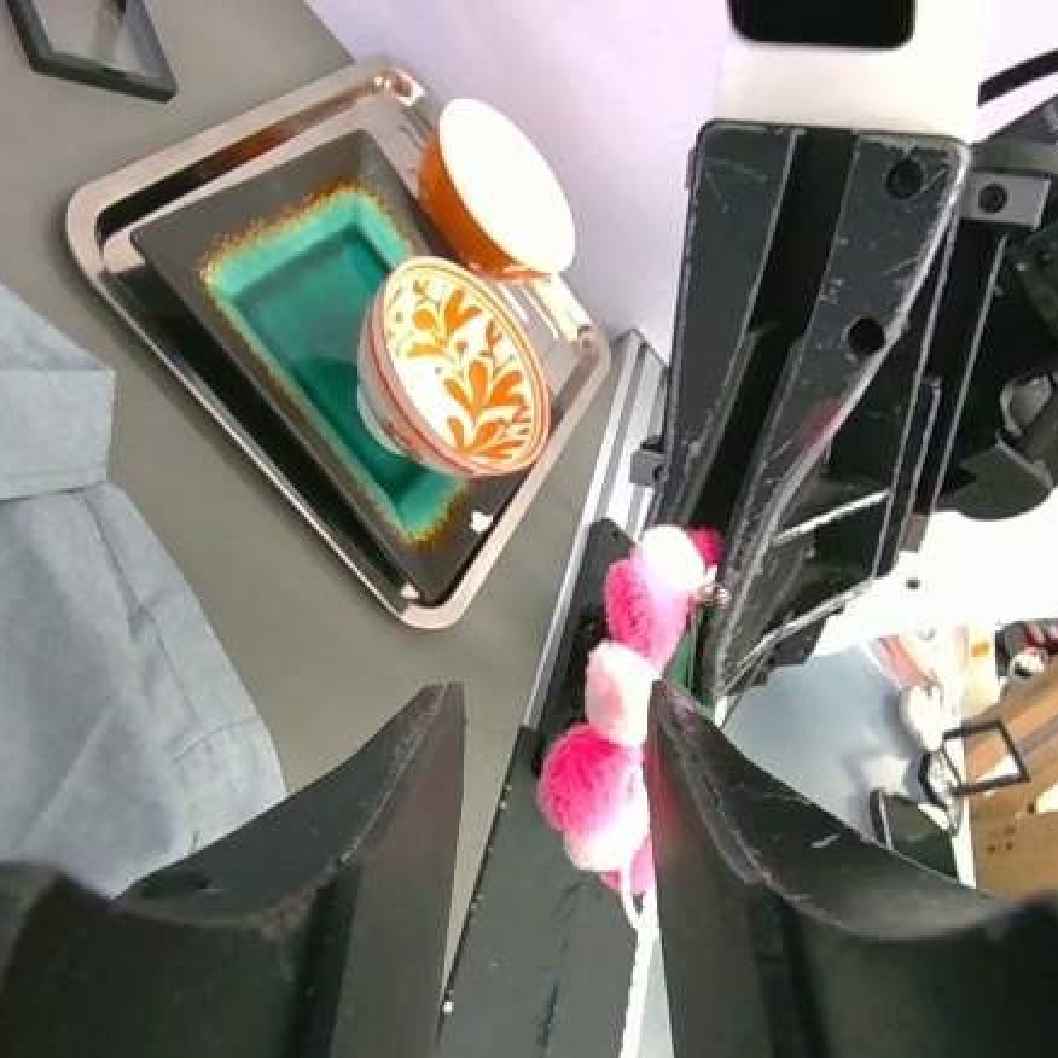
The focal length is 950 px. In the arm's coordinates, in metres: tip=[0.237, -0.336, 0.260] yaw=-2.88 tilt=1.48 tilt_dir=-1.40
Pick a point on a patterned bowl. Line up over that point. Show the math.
Patterned bowl: pixel (462, 363)
Where the gripper would land: (9, 930)
Error right in the picture ≈ 0.132 m
Error up in the picture ≈ 0.315 m
Picture right, in the arm's axes = (cos(yaw), sin(yaw)) = (cos(-2.88), sin(-2.88)) = (-0.966, -0.259)
Picture up, in the arm's axes = (-sin(yaw), cos(yaw)) = (0.259, -0.966)
Move = error right * picture right + error up * picture up = 0.132 * (-0.966, -0.259) + 0.315 * (0.259, -0.966) = (-0.046, -0.338) m
New position = tip + move = (0.237, -0.336) + (-0.046, -0.338) = (0.191, -0.674) m
Distance to move = sqrt((-0.046)^2 + (-0.338)^2) = 0.341 m
Lined up before moving (within 0.02 m)? 0.341 >= 0.02, so no
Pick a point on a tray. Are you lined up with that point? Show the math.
Tray: pixel (121, 242)
Where the gripper would land: (9, 930)
Error right in the picture ≈ -0.042 m (measured parallel to the ground, though from here the point appears right of the landing spot)
Error up in the picture ≈ 0.278 m
Picture right, in the arm's axes = (cos(yaw), sin(yaw)) = (cos(-2.88), sin(-2.88)) = (-0.966, -0.259)
Picture up, in the arm's axes = (-sin(yaw), cos(yaw)) = (0.259, -0.966)
Move = error right * picture right + error up * picture up = -0.042 * (-0.966, -0.259) + 0.278 * (0.259, -0.966) = (0.113, -0.258) m
New position = tip + move = (0.237, -0.336) + (0.113, -0.258) = (0.350, -0.594) m
Distance to move = sqrt(0.113^2 + (-0.258)^2) = 0.282 m
Lined up (within 0.02 m)? 0.282 >= 0.02, so no
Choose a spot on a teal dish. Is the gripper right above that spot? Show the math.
Teal dish: pixel (276, 312)
Where the gripper would land: (9, 930)
Error right in the picture ≈ 0.033 m
Error up in the picture ≈ 0.294 m
Picture right, in the arm's axes = (cos(yaw), sin(yaw)) = (cos(-2.88), sin(-2.88)) = (-0.966, -0.259)
Picture up, in the arm's axes = (-sin(yaw), cos(yaw)) = (0.259, -0.966)
Move = error right * picture right + error up * picture up = 0.033 * (-0.966, -0.259) + 0.294 * (0.259, -0.966) = (0.044, -0.293) m
New position = tip + move = (0.237, -0.336) + (0.044, -0.293) = (0.281, -0.629) m
Distance to move = sqrt(0.044^2 + (-0.293)^2) = 0.296 m
Lined up (within 0.02 m)? 0.296 >= 0.02, so no
